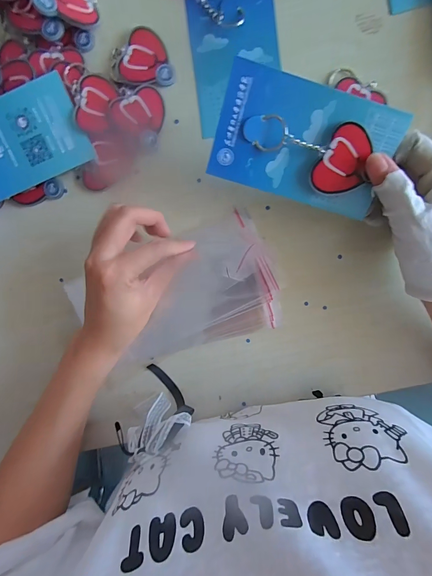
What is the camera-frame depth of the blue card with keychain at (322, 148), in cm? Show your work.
Opposite edges: (223, 102), (393, 156)
Physical size across the view ≈ 13.4 cm
Size in the image = √((393 − 223)² + (156 − 102)²) = 178 px
Focal length ≈ 310 px
Distance = focal length × physical size / size in the image = 310 × 13.4 / 178 = 23.3 cm
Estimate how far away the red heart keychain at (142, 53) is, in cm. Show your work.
Opposite edges: (111, 68), (172, 68)
Physical size across the view ≈ 5.6 cm
Size in the image = 172 − 111 = 61 px
Distance = focal length × physical size / size in the image = 310 × 5.6 / 61 = 28.5 cm
